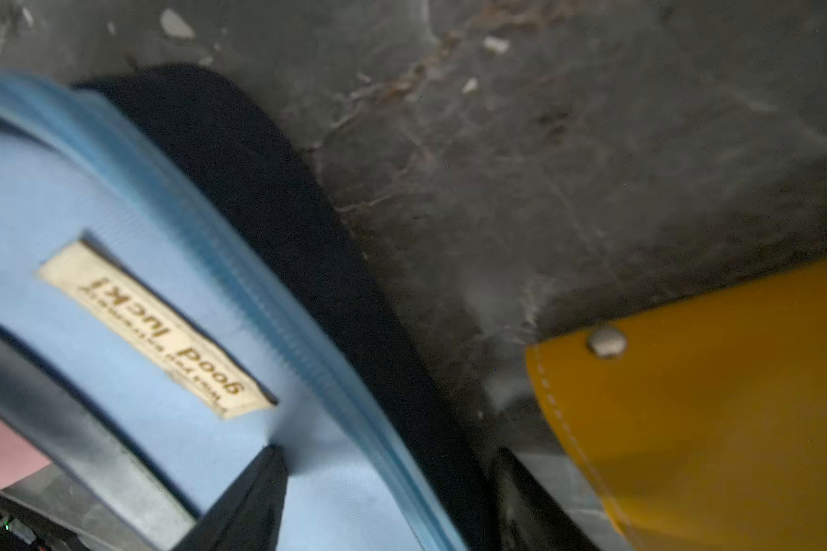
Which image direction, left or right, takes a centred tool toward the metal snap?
right
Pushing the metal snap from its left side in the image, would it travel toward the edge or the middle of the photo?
the edge
